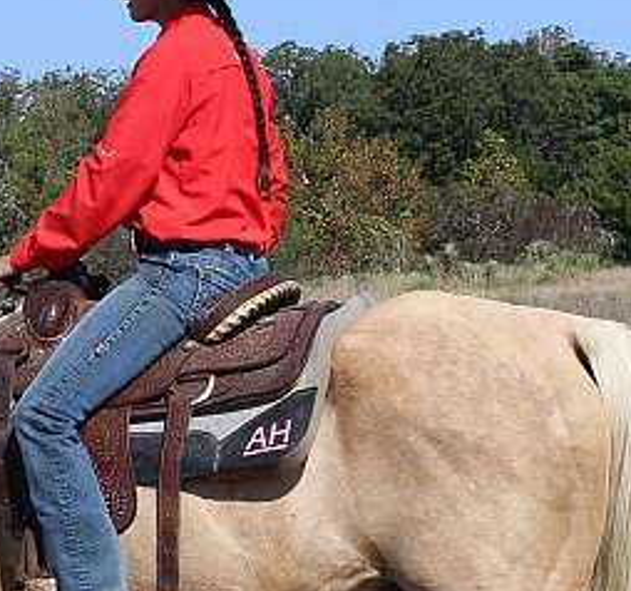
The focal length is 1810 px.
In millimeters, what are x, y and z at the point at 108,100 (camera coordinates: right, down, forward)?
(-5206, -4893, 45765)

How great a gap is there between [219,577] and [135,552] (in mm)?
242

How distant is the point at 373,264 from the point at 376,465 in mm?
29807

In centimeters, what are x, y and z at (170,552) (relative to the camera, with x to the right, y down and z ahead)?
(-38, 68, 474)

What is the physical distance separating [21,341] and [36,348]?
47 mm

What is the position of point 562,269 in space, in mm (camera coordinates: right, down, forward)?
(4547, -461, 34259)

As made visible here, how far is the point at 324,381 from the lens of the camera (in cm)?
470

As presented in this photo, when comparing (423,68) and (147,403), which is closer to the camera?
(147,403)

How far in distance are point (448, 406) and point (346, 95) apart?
61.7 m

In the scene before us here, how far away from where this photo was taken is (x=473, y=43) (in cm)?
6713

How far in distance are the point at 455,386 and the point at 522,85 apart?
62.1 metres

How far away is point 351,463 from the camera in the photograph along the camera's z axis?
15.4ft

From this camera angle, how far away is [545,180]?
6081 centimetres

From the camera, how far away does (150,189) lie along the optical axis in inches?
189

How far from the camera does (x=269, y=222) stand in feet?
16.5

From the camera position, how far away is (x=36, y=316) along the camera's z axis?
4.91 meters

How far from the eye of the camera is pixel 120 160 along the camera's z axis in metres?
4.68

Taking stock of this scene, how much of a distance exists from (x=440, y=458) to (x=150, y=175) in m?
1.04

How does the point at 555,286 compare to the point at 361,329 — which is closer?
the point at 361,329

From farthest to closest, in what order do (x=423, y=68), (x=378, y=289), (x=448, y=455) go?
1. (x=423, y=68)
2. (x=378, y=289)
3. (x=448, y=455)

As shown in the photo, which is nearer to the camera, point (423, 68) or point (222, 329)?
point (222, 329)

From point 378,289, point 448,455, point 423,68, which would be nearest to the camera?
point 448,455

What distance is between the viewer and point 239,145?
15.9ft
